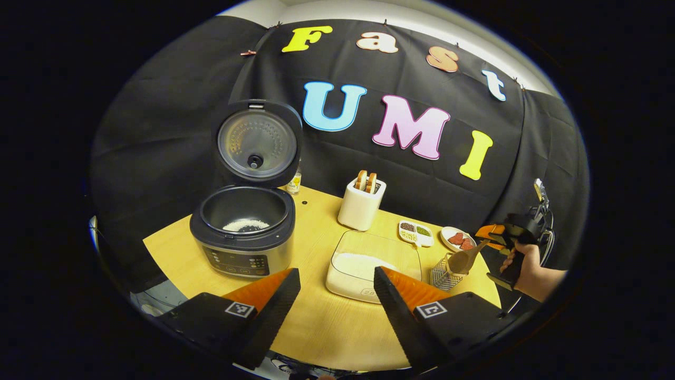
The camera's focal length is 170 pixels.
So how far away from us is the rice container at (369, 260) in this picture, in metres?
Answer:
Approx. 0.419 m.
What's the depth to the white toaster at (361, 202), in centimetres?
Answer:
Approx. 55.3 cm.
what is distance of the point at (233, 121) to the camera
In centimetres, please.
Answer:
Approx. 29.9 cm.
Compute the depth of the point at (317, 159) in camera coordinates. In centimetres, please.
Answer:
Approx. 85.3 cm.
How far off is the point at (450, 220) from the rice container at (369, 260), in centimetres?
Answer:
Approx. 69.4 cm.
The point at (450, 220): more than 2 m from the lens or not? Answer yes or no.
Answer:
No.
